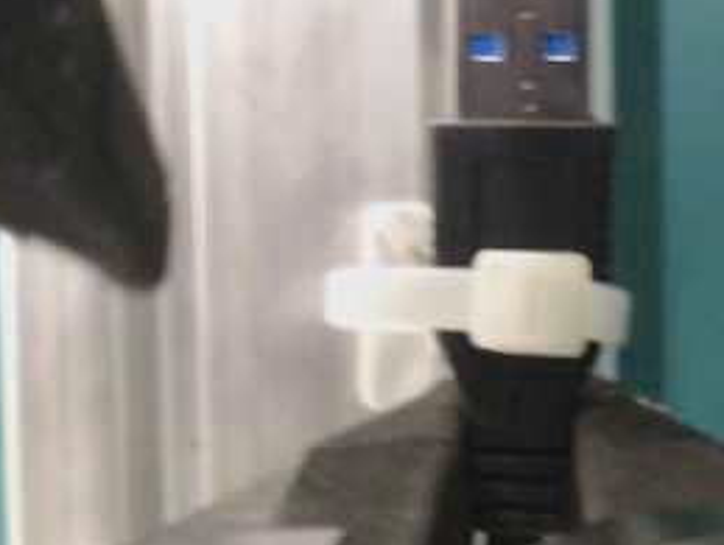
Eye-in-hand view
What's the spatial distance between the spot at (364, 160) and the spot at (426, 93) in metres? Round it. Just the number. -> 0.01
What's the camera's distance to the spot at (311, 197) in metres? Round it. Just the number. -> 0.20
The spot at (426, 93) — depth in metres? Round it. Just the number. -> 0.20
Any idea how far the spot at (12, 367) is from the spot at (311, 197) in metres? Round it. Just the number. -> 0.04
The spot at (12, 367) — depth in metres? Round it. Just the number. -> 0.20
What's the spatial distance between the spot at (4, 356) and the spot at (417, 12) in metres? Round it. Just the number. -> 0.06
What depth does the camera see the spot at (4, 356) at in metres? Round it. Just the number. -> 0.21
Give me the depth of the spot at (367, 1). I need it in metres. Round it. Just the number. -> 0.20
